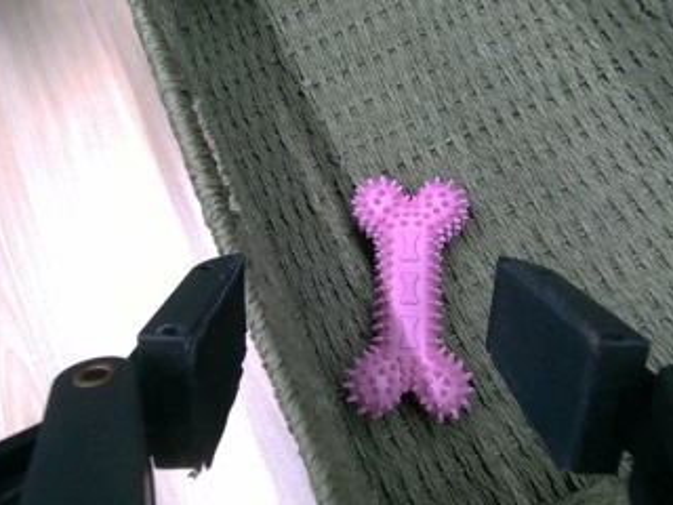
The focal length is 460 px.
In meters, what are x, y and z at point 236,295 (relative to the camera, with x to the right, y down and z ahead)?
(-0.020, 0.009, 0.092)

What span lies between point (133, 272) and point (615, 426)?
0.256 metres

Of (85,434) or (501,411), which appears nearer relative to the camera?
(85,434)

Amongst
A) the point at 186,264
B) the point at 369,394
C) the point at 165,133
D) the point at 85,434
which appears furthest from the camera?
the point at 165,133

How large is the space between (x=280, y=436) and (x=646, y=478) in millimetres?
195

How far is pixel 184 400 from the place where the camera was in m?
0.070

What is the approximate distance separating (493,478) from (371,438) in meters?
0.060

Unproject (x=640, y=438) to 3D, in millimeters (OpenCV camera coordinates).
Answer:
(45, 28, 69)

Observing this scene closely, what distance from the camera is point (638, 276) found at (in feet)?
0.772

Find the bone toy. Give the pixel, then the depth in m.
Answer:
[409, 301], 0.214 m

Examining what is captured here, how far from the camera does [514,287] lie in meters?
0.093

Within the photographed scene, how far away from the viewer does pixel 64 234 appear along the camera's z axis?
27.9 cm

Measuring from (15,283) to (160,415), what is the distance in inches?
10.46

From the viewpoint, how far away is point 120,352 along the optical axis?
25.6cm

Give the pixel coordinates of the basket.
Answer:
(226, 177)

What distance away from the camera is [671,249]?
9.34 inches

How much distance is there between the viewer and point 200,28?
11.98 inches

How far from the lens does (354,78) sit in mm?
282

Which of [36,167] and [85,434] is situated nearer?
[85,434]
